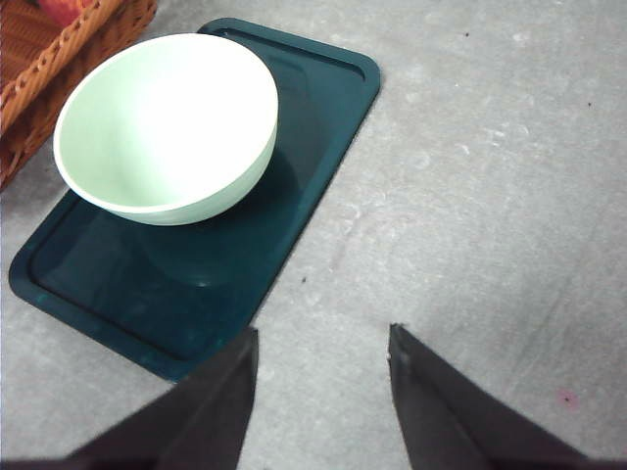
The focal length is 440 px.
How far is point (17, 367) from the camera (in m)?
0.268
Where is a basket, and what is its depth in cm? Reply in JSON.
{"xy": [59, 49], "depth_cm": 29.8}
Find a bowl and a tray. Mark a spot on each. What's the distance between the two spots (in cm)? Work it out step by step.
Bowl: pixel (167, 127), depth ≈ 31.3 cm
Tray: pixel (313, 117), depth ≈ 32.8 cm
Offset in the image plane ≈ 10.4 cm
Depth offset = 32.8 - 31.3 = 1.5 cm
Distance = √(offset in the image plane² + depth offset²) = √(10.4² + 1.5²) = 10.5 cm
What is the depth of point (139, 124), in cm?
30.6
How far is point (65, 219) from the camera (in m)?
0.308
